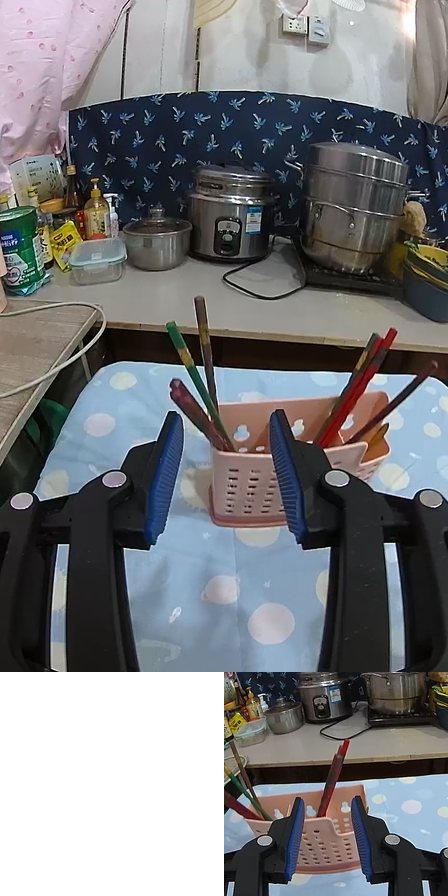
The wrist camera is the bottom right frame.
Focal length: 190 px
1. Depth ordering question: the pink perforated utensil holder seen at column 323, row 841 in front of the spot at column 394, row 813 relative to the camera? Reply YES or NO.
YES.
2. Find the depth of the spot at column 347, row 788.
About 30.6 centimetres.
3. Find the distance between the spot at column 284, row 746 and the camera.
About 74.7 centimetres.
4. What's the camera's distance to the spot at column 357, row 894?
About 29.3 centimetres.
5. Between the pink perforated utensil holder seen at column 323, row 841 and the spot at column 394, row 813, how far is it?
About 20.8 centimetres.
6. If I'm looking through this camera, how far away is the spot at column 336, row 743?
About 70.0 centimetres.
